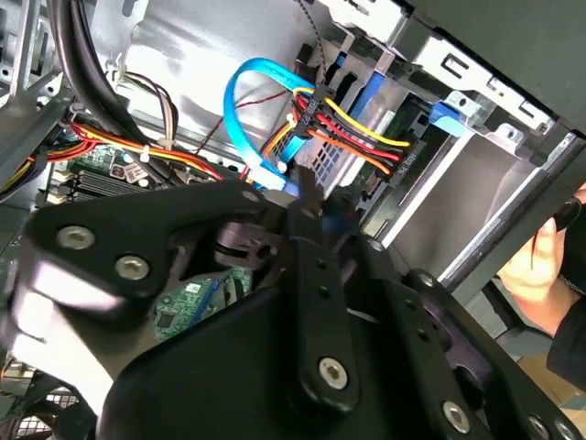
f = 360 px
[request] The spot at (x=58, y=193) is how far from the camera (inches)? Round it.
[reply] 11 in
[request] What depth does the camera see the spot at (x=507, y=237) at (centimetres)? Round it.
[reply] 19 cm
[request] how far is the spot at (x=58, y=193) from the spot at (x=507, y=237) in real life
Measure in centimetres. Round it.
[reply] 30 cm
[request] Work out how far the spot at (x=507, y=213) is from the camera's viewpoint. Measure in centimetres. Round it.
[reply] 19 cm
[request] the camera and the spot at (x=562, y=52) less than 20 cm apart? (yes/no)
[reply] yes
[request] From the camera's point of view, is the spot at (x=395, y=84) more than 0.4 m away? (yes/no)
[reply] no
